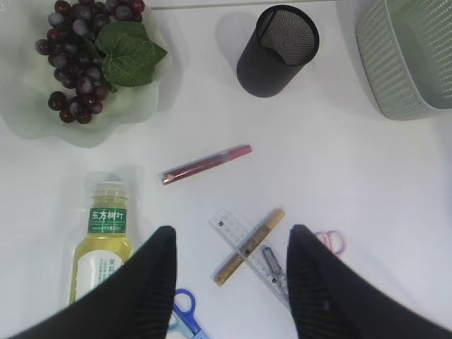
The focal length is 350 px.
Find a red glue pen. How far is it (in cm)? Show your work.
Pixel: (205, 162)
Endpoints: (161, 179), (251, 146)
Size in the image = sqrt((251 - 161)**2 + (179 - 146)**2) = 96 px
Actual size ~ 13.3 cm
Depth = focal length * actual size / size in the image = 350 * 13.3 / 96 = 48.5 cm
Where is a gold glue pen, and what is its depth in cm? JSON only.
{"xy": [272, 221], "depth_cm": 47.2}
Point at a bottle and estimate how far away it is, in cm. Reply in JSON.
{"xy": [102, 247], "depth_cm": 37.2}
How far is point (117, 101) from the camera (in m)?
0.461
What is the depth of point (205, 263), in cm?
45.0
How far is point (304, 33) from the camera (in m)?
0.461
